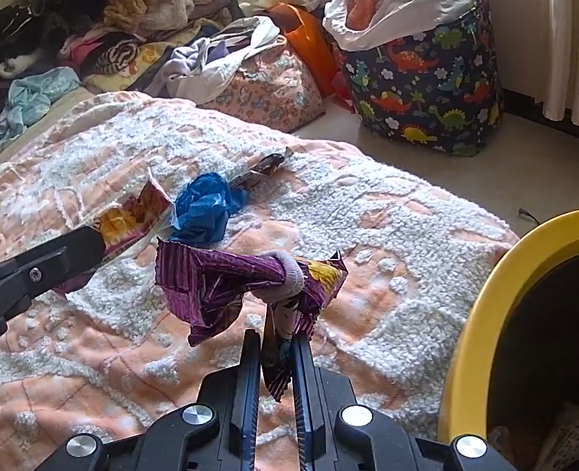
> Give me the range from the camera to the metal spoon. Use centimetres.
I don't see the metal spoon anywhere in the frame.
> Check whether the distance from the camera to the spot at pixel (86, 10) exceeds 300 cm. (Y/N)
N
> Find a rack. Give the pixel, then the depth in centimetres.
There isn't a rack in this view.
> Where in the image do you see a purple snack wrapper, and how far from the camera (in centimetres)?
(211, 289), 9.8 cm
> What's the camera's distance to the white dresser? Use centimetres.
I can't see the white dresser here.
> Compute the depth of the spot at pixel (167, 44) in camera coordinates. Use centimetres.
About 145.6 cm.
